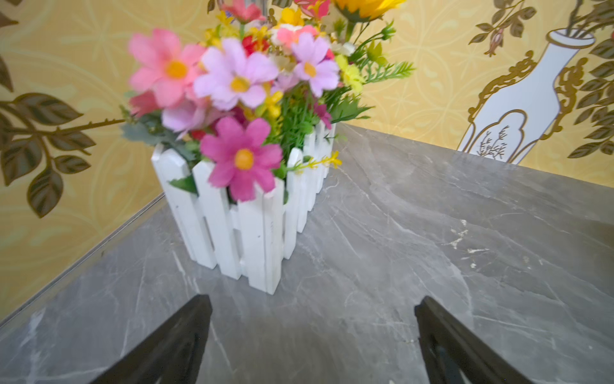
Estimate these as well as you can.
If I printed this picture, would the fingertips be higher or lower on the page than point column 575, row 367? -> In the picture, the fingertips appear higher than point column 575, row 367.
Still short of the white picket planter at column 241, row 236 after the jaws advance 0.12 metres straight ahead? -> No.
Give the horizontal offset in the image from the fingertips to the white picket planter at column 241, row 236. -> The off-center distance of the white picket planter at column 241, row 236 from the gripper centerline is 0.05 metres left.
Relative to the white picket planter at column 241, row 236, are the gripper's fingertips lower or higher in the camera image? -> In the camera image, the gripper's fingertips appear lower than the white picket planter at column 241, row 236.
